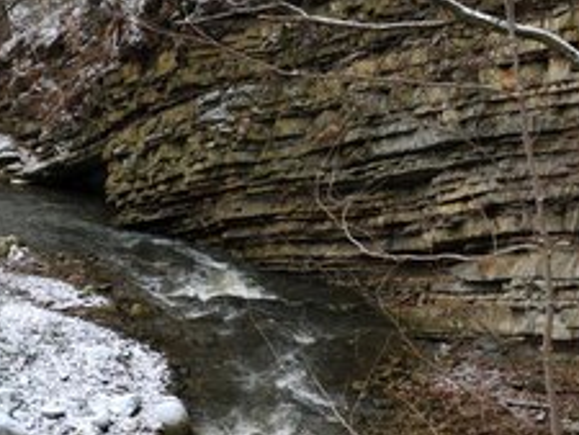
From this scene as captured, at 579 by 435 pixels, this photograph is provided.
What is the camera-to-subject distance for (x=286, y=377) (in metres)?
11.5

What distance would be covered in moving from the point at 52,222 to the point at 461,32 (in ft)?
25.3

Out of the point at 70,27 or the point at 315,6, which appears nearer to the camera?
the point at 315,6

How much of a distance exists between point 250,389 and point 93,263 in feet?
14.6

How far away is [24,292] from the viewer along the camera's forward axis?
13.2 meters

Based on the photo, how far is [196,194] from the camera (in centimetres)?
1639

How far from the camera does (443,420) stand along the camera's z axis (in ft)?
31.9

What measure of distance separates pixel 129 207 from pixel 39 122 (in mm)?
3515

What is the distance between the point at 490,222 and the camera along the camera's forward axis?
38.6ft

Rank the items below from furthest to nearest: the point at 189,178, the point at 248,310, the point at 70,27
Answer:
the point at 70,27
the point at 189,178
the point at 248,310

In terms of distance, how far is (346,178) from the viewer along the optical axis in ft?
46.7

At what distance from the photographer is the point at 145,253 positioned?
15.7 meters

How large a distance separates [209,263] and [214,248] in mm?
913

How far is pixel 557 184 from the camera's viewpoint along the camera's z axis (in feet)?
35.9

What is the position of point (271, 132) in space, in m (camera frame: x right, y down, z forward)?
(-0.25, -1.36, 15.52)

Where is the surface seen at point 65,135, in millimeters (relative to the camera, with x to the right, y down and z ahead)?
(-4092, -1530, 18706)

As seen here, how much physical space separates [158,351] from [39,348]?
138cm

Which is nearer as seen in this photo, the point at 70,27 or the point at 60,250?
the point at 60,250

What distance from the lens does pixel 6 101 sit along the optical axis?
20791mm

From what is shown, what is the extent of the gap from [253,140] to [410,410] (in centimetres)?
692

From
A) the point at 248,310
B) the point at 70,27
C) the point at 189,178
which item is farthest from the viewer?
the point at 70,27

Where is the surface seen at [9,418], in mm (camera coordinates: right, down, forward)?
(-2780, 2033, 10141)
